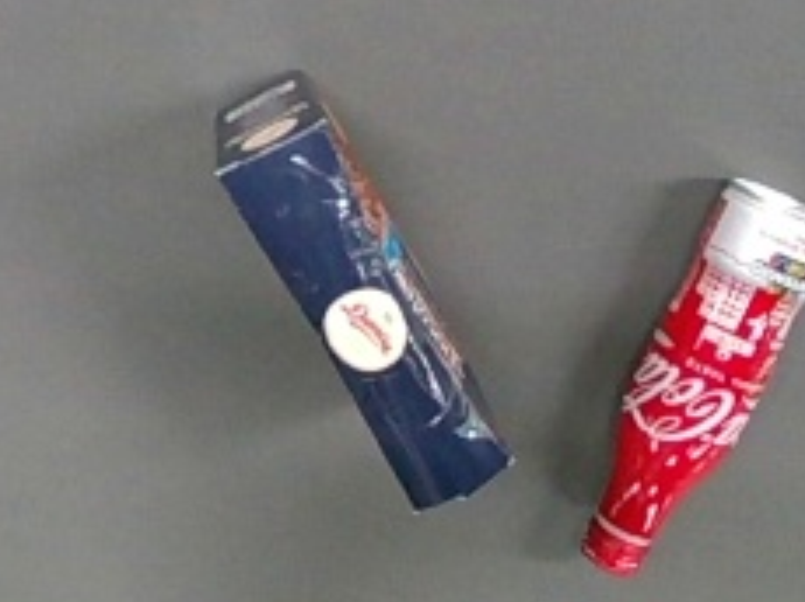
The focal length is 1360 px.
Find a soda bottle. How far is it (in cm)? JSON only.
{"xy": [701, 376], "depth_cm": 53.4}
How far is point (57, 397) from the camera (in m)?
0.59
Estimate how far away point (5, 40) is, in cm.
54.2
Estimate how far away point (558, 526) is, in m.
0.62
